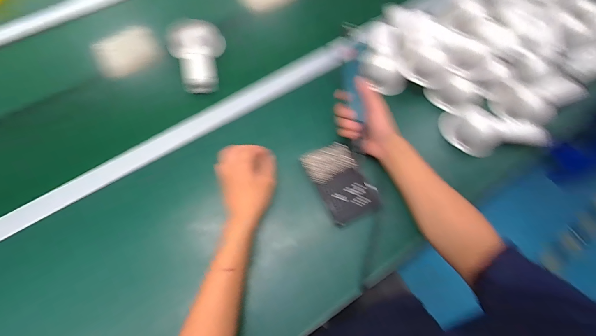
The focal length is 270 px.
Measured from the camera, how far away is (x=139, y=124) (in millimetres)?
945

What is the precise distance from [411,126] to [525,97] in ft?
0.71

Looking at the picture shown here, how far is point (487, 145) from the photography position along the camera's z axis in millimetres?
529

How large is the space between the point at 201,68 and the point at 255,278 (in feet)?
1.38

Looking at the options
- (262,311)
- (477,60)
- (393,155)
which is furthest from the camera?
(477,60)

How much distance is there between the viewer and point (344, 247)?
460mm

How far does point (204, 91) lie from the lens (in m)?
0.56

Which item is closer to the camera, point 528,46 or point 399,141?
point 399,141

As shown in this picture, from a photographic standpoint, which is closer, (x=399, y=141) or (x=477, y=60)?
(x=399, y=141)

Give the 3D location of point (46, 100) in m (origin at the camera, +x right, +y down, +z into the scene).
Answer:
(-0.657, -0.176, 0.710)

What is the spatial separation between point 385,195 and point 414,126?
23.2 cm

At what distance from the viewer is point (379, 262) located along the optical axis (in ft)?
1.52

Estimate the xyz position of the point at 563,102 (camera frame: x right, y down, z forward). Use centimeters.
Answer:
(54.8, -13.5, 56.0)

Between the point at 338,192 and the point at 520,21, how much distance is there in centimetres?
57.2

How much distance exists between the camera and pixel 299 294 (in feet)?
1.43

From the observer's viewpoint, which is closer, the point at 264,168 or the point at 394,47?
the point at 264,168

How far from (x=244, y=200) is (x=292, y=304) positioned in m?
0.18

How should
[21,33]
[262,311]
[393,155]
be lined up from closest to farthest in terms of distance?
1. [262,311]
2. [393,155]
3. [21,33]

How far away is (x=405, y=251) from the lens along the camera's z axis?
1.533 ft

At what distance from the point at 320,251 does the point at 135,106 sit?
0.83 m

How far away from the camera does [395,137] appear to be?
46.4 cm

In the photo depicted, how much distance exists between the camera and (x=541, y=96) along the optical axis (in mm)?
552

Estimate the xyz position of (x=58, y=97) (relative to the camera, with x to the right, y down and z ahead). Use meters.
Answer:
(-0.647, -0.190, 0.735)
